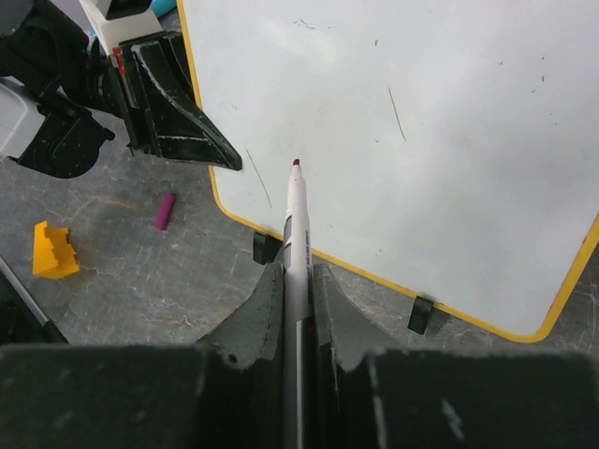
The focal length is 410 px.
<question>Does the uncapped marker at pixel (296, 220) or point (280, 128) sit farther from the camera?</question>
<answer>Point (280, 128) is the more distant one.</answer>
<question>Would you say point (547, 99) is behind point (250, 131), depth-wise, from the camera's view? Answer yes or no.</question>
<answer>no</answer>
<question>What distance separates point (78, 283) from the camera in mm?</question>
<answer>I'd estimate 479 mm.</answer>
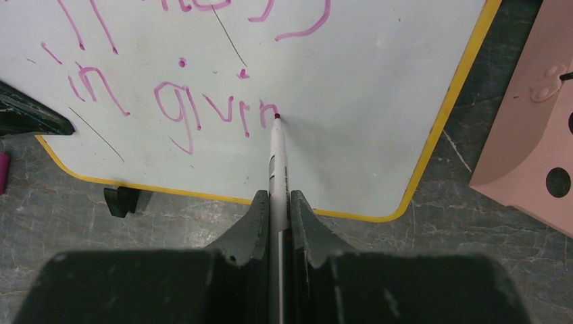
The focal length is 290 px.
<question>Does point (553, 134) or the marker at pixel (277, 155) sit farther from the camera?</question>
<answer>Point (553, 134) is the more distant one.</answer>
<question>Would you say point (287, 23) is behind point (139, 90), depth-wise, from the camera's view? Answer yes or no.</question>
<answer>no</answer>
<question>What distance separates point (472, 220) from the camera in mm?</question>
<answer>I'd estimate 249 mm.</answer>
